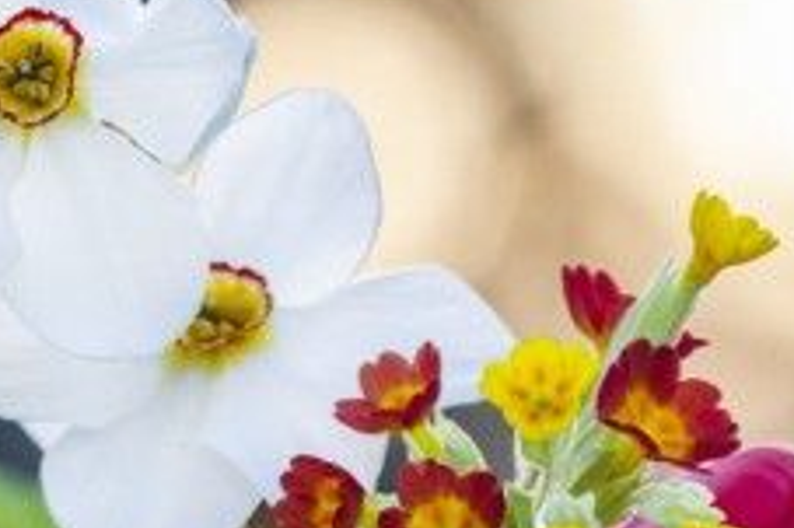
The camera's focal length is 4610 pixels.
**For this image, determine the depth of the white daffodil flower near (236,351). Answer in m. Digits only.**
0.544

